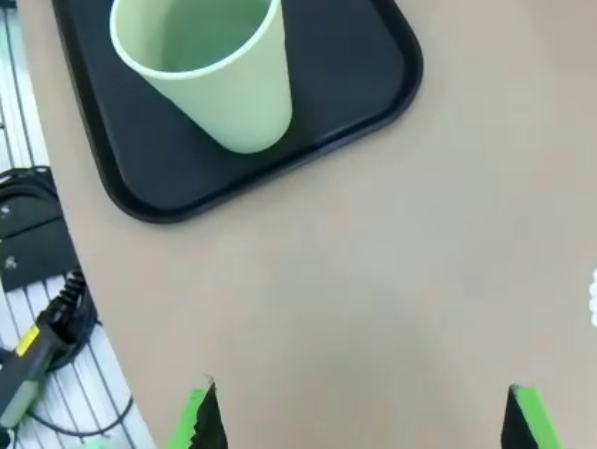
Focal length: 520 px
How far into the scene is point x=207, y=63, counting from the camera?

approx. 35.4 cm

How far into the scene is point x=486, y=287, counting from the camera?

approx. 35.5 cm

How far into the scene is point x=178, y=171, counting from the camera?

approx. 38.9 cm

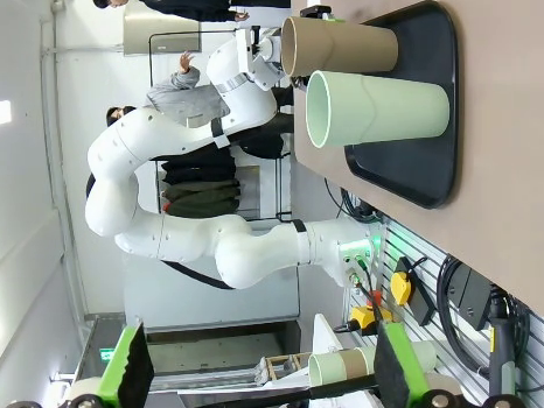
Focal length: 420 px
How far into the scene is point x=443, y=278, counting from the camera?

approx. 71.5 cm

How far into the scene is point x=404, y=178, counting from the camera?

approx. 60.1 cm

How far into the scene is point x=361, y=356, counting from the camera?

approx. 75.6 cm

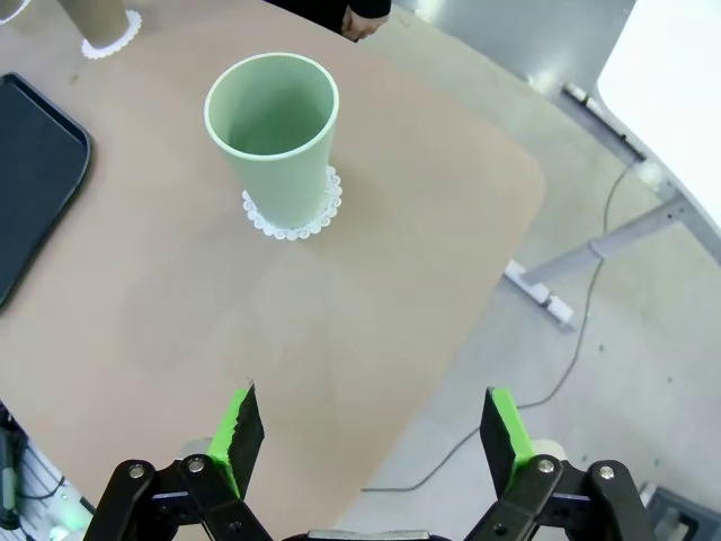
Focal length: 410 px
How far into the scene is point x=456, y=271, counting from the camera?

approx. 39.4 cm

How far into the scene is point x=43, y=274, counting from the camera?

approx. 35.5 cm

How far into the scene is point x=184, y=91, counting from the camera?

approx. 41.1 cm

